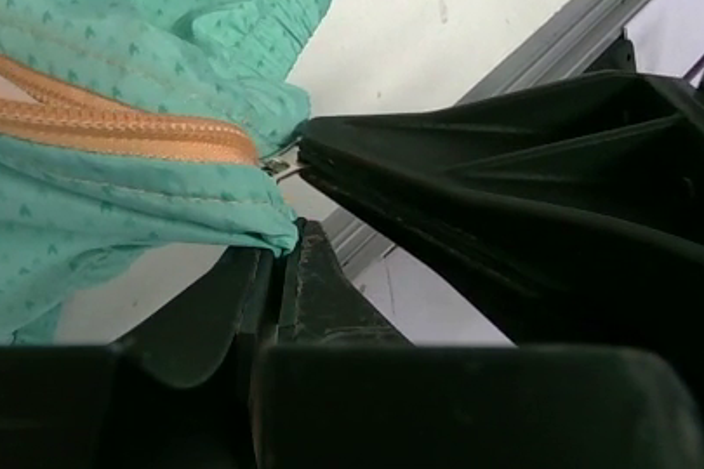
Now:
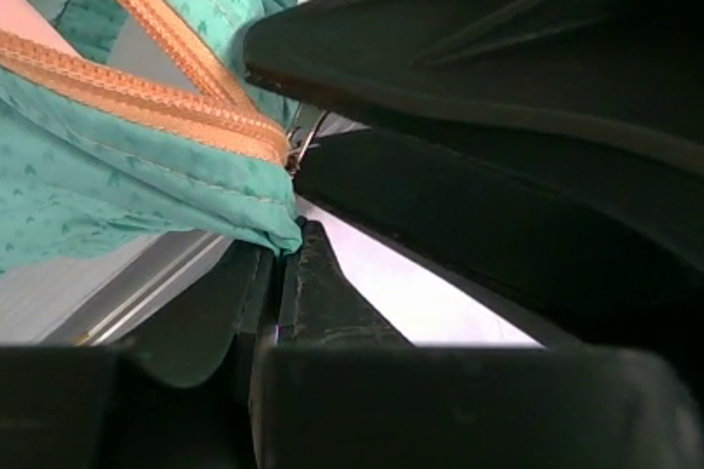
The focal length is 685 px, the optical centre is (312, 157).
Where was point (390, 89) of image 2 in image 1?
moved
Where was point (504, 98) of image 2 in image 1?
moved
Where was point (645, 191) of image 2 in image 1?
moved
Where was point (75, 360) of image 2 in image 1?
on the gripper
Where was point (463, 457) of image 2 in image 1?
on the gripper
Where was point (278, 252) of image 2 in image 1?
on the gripper
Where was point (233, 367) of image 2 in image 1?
on the gripper
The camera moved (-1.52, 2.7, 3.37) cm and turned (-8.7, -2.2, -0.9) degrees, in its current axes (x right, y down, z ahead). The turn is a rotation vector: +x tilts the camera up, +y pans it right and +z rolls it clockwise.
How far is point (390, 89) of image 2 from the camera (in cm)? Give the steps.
Same point in image 1: it moved, so can't triangulate
Depth by eye ≈ 11.0 cm
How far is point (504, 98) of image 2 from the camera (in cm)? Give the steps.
Same point in image 1: it moved, so can't triangulate
Depth by eye ≈ 10.4 cm
